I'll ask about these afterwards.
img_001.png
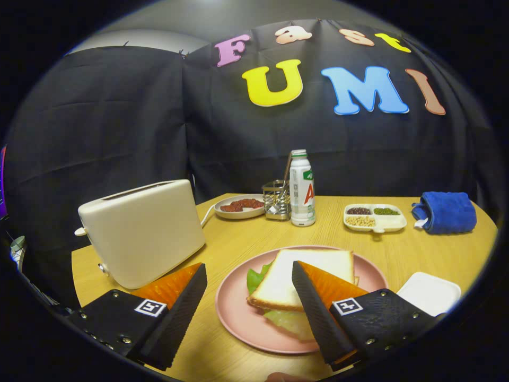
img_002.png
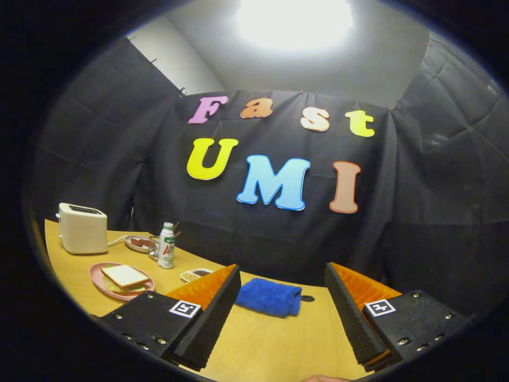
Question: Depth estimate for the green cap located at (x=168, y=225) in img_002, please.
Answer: The depth is 58.9 cm.

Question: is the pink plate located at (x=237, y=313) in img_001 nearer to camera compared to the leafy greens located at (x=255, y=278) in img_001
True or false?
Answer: true

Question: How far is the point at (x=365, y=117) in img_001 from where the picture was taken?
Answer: 55.6 cm, roughly.

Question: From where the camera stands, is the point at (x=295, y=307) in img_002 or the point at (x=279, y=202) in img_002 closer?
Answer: It looks like the point at (x=295, y=307) in img_002 is nearer.

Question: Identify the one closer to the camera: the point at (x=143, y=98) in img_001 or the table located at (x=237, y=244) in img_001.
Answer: Closer: the table located at (x=237, y=244) in img_001

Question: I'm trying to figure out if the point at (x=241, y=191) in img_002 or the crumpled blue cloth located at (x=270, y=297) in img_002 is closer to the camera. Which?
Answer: The crumpled blue cloth located at (x=270, y=297) in img_002, by the look of it.

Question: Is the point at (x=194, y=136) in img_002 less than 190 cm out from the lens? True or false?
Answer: true

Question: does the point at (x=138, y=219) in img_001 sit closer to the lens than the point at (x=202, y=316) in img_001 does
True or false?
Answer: false

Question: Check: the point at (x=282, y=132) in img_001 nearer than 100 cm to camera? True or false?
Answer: true

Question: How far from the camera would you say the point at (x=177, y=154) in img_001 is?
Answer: Around 93.3 cm.

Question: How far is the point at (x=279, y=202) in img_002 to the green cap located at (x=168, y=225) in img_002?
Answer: Around 53.8 cm, point to point.

